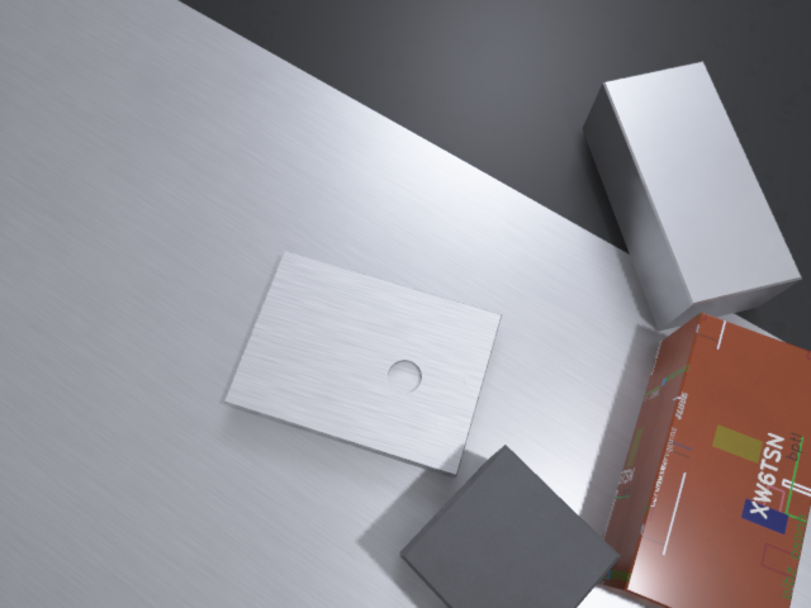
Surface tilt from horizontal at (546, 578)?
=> 0°.
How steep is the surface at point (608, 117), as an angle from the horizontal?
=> 89°.
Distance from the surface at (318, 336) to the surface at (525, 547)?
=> 4.6 inches.
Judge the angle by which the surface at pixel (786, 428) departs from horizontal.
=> 0°.
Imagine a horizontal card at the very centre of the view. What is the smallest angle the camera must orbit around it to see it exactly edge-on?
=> 72°.
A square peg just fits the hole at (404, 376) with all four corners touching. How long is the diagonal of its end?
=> 0.6 inches.
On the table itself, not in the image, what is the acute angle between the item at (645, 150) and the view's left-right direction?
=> 76°.
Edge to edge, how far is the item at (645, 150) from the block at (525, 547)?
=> 3.6 inches.
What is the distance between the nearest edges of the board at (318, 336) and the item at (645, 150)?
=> 2.6 inches.
